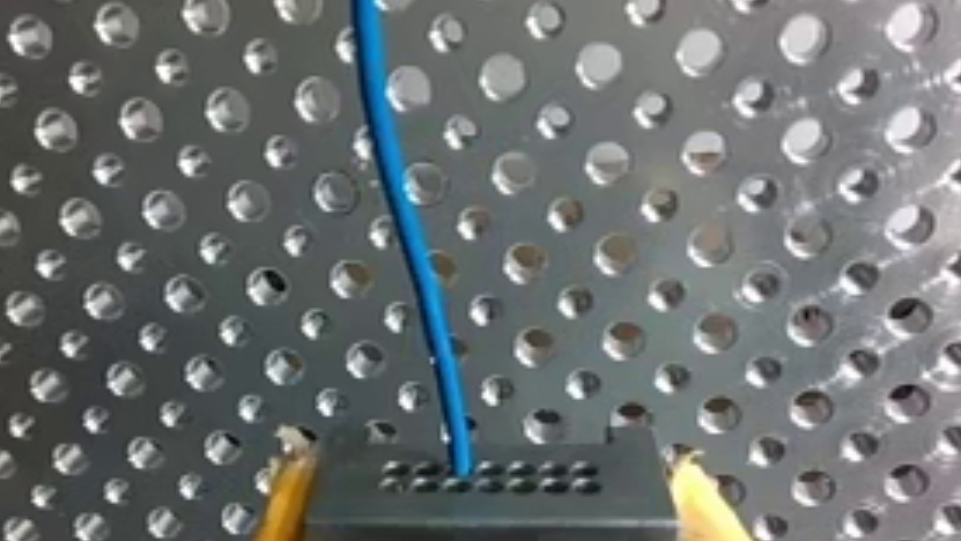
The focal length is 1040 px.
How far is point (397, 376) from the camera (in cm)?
24.5
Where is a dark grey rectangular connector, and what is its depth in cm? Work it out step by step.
Pixel: (542, 532)
Edges: (307, 518), (674, 518)
Span in the image = 674 - 307 = 367 px
Actual span ≈ 4.0 cm
Distance = focal length · actual span / span in the image = 1040 · 4.0 / 367 = 11.3 cm
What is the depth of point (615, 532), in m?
0.113
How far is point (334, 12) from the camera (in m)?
0.215
